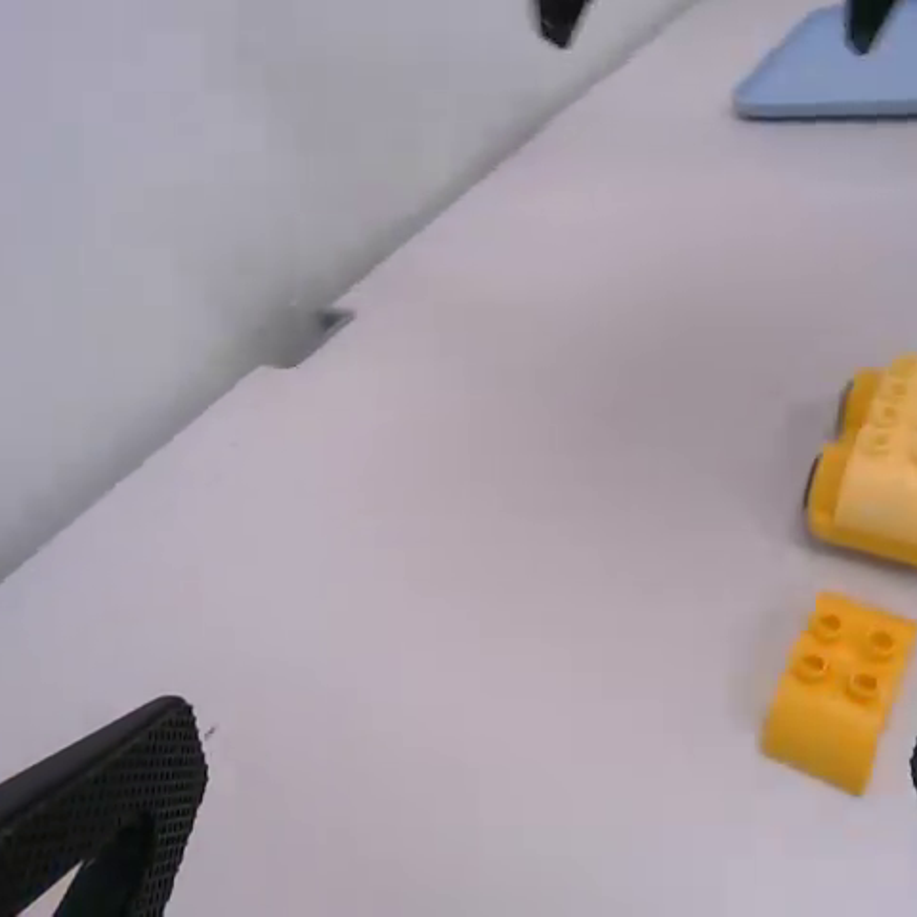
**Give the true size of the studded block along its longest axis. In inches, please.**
2.2 inches

